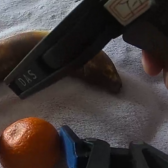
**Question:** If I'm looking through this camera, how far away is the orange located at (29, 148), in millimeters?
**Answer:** Around 120 millimeters.

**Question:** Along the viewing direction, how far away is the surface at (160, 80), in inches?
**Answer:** Around 8 inches.

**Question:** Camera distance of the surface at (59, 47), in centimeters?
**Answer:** Around 9 centimeters.

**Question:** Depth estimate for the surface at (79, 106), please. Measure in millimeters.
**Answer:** Around 185 millimeters.

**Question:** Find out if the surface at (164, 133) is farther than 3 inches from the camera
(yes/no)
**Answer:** Yes.

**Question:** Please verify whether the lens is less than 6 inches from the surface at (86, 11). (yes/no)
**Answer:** Yes.

